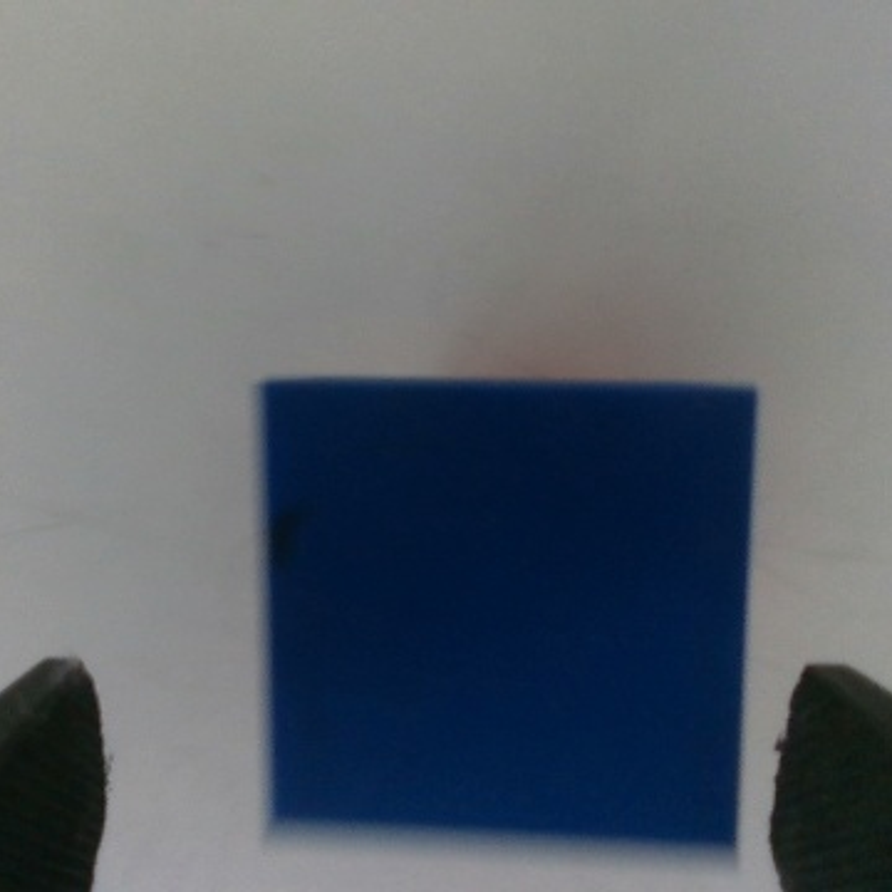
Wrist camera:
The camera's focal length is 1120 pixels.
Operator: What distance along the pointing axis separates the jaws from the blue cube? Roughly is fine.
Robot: approx. 3 centimetres
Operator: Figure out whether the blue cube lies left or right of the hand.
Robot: right
